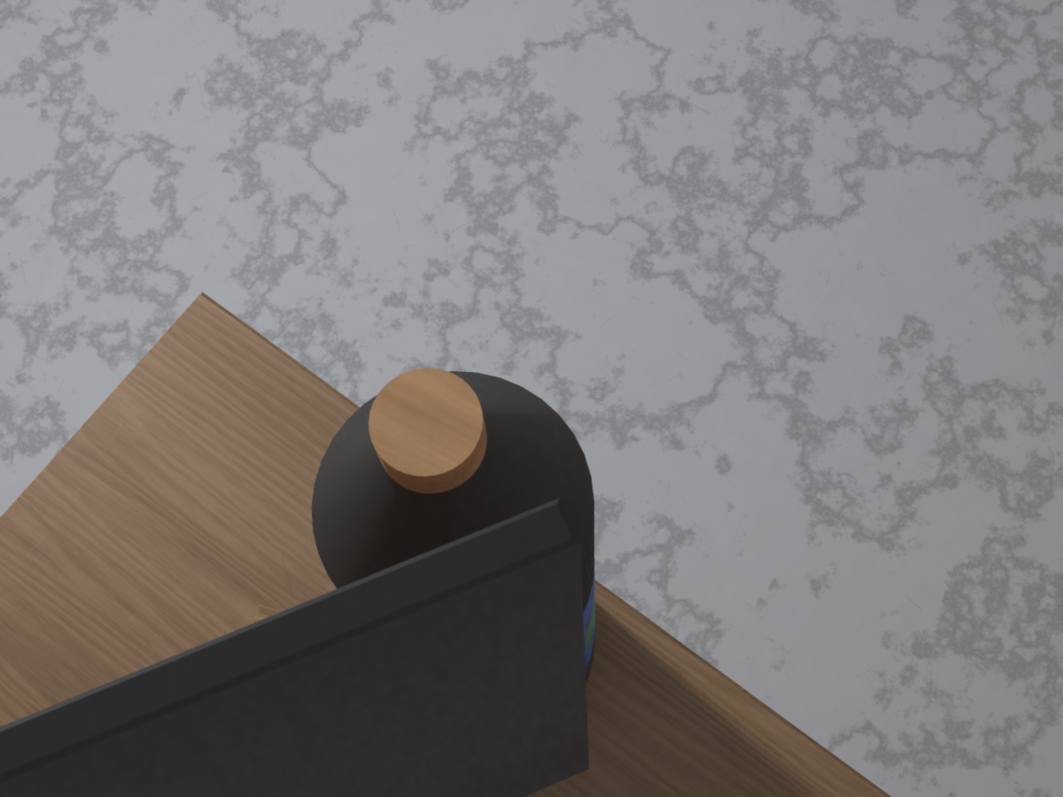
Depth check: which is nearer the camera, the surface at [532, 452] or the surface at [30, 706]?
Answer:
Pretty sure it's the surface at [532, 452].
Work out how far the surface at [726, 385] is from the camera's viewpoint.
Answer:
The surface at [726, 385] sits about 166.4cm away.
What depth does the camera see the surface at [473, 494] at?
Answer:
41.8cm from the camera.
Give an estimate of the distance between the surface at [95, 692] and the surface at [726, 385].
Answer:
It's about 146.3cm.
How far off is the surface at [188, 253] from whoever took this picture?
Answer:
Estimated at 174.4cm.
I'd like the distance from the camera to the surface at [95, 692].
Answer:
Looks like 22.9cm.
